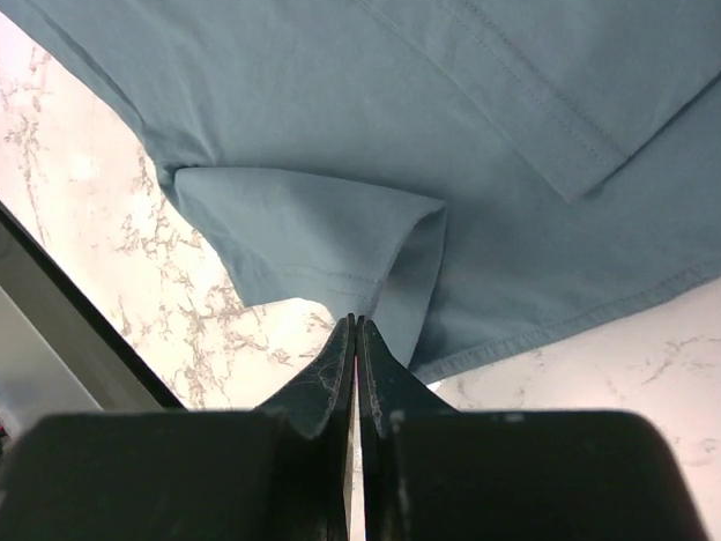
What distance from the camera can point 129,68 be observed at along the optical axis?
0.987 ft

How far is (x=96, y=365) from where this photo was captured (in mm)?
504

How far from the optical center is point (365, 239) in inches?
8.59

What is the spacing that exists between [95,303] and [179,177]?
0.25 m

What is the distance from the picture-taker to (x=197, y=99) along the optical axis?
0.904 ft

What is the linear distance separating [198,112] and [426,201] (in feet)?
0.54

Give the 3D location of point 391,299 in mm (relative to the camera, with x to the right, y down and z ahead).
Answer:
(16, 15, 230)

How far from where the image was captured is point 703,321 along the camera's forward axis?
16.9cm

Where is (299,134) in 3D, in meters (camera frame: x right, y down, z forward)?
(-0.032, -0.073, 0.242)

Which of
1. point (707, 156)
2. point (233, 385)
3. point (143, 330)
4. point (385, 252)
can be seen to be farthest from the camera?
point (143, 330)

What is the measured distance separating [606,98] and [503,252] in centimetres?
7.2

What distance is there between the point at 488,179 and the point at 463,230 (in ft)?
0.09

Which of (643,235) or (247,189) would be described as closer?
(643,235)

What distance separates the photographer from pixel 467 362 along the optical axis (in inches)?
9.10

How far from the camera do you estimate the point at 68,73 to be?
34.4 centimetres

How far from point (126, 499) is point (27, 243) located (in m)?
0.60

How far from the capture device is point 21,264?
529mm

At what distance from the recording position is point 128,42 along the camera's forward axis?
0.29m

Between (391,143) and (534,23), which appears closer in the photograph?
(534,23)

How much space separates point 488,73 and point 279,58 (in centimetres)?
11.2

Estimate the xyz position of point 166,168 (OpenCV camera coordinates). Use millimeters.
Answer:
(-129, -68, 300)

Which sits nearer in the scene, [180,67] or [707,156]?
[707,156]

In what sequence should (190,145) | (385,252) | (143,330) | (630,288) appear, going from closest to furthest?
(630,288) → (385,252) → (190,145) → (143,330)
